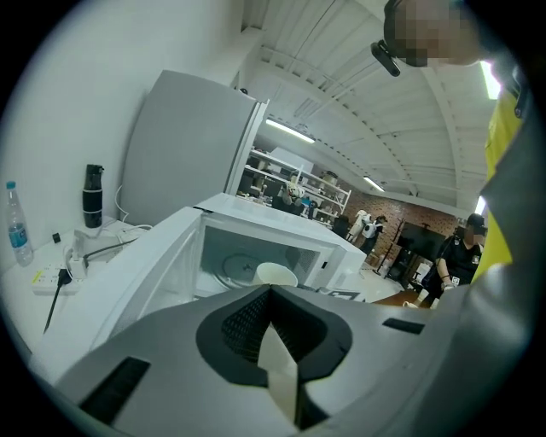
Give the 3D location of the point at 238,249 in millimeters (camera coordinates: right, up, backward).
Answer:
(-144, -127, -521)

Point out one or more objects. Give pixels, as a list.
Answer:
- brick wall (415, 208)

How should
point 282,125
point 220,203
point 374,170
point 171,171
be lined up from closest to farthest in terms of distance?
point 220,203 → point 171,171 → point 282,125 → point 374,170

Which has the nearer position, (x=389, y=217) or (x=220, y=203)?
(x=220, y=203)

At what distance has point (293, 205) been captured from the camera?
6.154ft

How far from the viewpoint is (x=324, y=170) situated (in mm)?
4278

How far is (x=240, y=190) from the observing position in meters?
2.867

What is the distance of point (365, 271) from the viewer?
10.388 ft

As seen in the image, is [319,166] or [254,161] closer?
[254,161]

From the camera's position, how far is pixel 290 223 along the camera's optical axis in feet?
1.193

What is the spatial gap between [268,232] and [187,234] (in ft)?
0.509

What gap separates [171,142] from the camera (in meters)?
0.423

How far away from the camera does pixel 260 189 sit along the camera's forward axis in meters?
3.058

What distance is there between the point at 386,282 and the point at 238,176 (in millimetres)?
4605

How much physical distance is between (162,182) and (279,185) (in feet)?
8.365

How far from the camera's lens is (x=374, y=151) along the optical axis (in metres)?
2.507

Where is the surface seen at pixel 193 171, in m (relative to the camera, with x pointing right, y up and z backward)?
(-0.355, 0.212, -0.504)

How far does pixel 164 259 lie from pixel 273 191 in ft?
9.336
